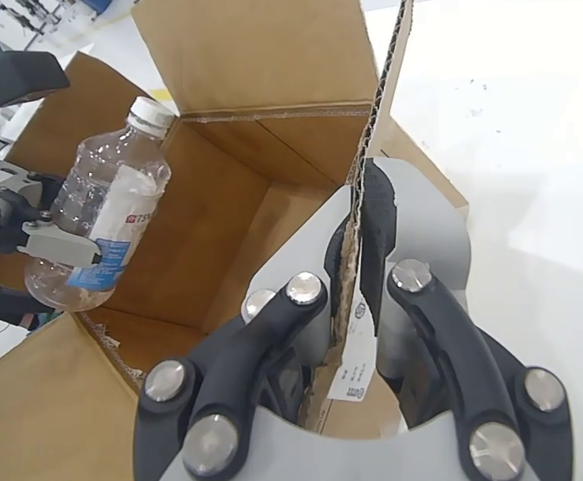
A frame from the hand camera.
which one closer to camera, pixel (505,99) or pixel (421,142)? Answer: Pixel (505,99).
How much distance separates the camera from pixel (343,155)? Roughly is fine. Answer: 34 cm.
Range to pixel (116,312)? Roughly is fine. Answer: 45 cm.
